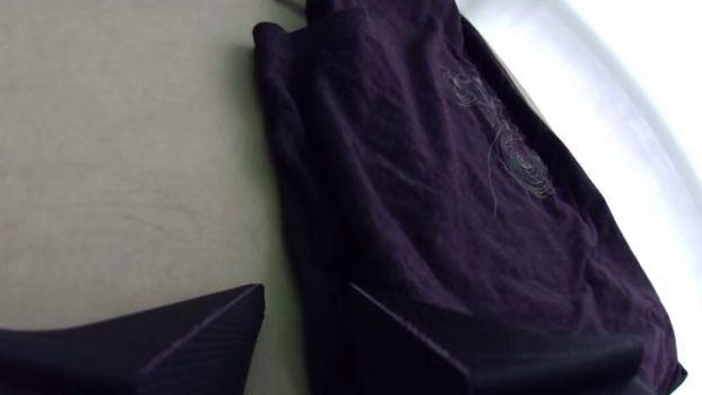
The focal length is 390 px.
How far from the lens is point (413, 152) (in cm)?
17.6

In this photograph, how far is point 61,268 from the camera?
0.291 feet

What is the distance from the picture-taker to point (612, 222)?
31.9 cm

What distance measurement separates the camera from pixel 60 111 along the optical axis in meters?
0.113

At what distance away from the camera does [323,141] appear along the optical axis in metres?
0.158

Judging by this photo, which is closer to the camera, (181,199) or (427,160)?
(181,199)

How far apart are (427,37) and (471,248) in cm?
22.0

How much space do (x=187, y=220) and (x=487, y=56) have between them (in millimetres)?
375

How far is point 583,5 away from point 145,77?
63.4 cm

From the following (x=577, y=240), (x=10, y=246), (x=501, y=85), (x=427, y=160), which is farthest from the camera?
(x=501, y=85)

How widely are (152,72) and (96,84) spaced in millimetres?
27

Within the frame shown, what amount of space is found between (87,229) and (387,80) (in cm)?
15.5

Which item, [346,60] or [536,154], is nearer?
[346,60]

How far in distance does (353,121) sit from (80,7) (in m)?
0.154

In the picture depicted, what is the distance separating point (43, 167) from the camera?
9.9 cm

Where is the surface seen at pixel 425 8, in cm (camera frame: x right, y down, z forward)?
(8.2, -19.5, 36.5)

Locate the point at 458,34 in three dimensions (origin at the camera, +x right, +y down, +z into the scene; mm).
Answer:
(123, -179, 394)

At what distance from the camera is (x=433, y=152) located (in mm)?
191

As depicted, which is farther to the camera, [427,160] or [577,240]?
[577,240]

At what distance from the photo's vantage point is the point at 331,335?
11.7cm

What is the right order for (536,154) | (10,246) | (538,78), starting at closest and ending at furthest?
(10,246), (536,154), (538,78)

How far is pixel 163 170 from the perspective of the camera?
0.418 ft

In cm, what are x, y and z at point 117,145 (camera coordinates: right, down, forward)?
(-8.4, -1.9, 12.1)
